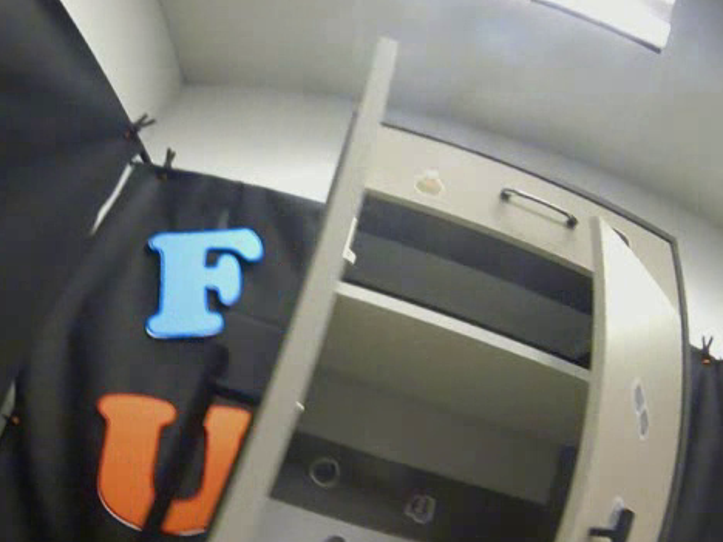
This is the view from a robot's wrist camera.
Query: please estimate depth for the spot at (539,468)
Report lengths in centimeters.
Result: 68.9 cm.
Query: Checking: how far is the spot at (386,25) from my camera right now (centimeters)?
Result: 205.2 cm.
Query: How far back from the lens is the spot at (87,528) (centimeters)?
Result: 70.9 cm.
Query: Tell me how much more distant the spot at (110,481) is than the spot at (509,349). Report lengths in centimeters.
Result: 26.0 cm.
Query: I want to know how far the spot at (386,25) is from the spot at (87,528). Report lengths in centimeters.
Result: 240.2 cm.
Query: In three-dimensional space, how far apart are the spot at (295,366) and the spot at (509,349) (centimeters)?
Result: 36.5 cm.
